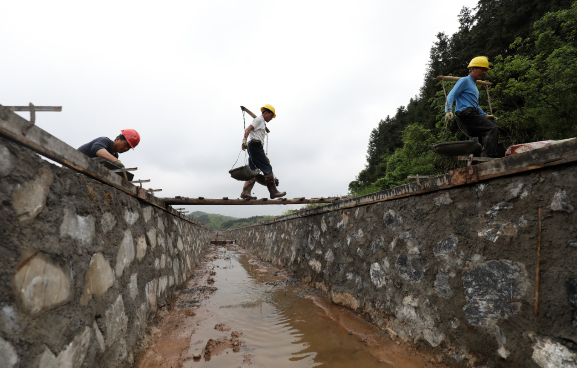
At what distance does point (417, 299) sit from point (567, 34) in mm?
12602

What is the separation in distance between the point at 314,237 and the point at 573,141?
3.76 metres

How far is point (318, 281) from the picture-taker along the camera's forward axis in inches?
170

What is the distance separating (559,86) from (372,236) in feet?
29.3

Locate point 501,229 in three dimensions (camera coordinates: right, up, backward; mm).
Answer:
(1483, -314, -1783)

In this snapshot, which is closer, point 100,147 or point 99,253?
point 99,253

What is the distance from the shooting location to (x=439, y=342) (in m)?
2.09

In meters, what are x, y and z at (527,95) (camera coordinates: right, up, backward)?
(8.56, 3.18, -9.17)

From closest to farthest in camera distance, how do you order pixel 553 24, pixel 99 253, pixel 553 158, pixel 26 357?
pixel 26 357
pixel 553 158
pixel 99 253
pixel 553 24

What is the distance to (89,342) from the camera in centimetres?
156

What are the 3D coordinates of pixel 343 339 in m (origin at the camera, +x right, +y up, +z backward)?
(0.55, -1.54, -2.55)

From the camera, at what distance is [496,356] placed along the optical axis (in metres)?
1.69

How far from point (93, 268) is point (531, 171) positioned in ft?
9.65

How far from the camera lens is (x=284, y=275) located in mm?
5629

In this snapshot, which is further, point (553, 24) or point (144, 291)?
point (553, 24)

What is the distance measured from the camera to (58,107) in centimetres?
134

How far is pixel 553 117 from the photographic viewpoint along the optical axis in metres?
8.23

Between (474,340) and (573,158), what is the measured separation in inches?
53.1

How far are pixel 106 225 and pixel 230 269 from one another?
5.18 metres

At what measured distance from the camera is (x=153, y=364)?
2096 mm

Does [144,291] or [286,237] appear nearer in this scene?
[144,291]

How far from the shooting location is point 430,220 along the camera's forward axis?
2.38 m

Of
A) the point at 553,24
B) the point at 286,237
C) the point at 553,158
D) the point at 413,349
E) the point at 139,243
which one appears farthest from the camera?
the point at 553,24
